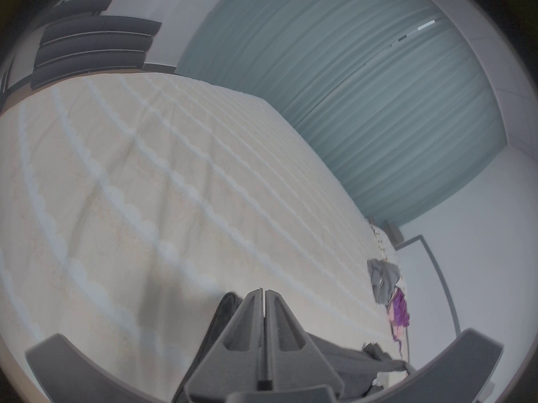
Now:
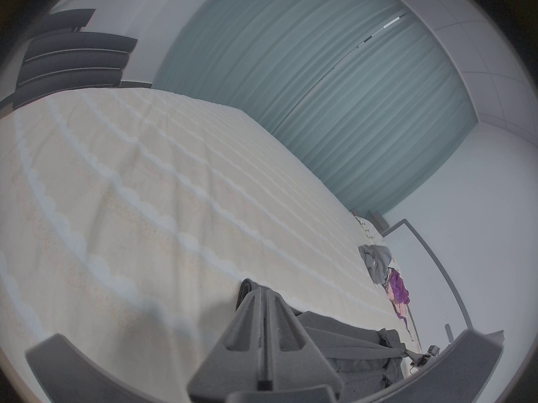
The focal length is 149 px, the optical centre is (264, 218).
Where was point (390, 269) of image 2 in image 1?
[396, 289]
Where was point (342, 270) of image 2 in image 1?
[344, 288]
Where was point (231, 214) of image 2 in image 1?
[224, 220]
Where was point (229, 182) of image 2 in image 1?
[230, 182]
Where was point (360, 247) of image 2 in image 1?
[369, 261]
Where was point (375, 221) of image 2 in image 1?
[390, 233]
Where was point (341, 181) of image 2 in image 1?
[362, 185]
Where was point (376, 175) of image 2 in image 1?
[398, 184]
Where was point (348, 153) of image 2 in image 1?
[372, 157]
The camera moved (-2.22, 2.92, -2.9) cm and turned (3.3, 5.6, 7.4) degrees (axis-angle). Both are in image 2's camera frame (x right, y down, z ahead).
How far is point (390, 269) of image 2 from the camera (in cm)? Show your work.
In image 1: (396, 289)
Lens distortion: too large to triangulate
Estimated depth ≈ 68.0 cm
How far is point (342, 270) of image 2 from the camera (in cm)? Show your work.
In image 1: (344, 288)
Lens distortion: too large to triangulate
Estimated depth ≈ 37.7 cm
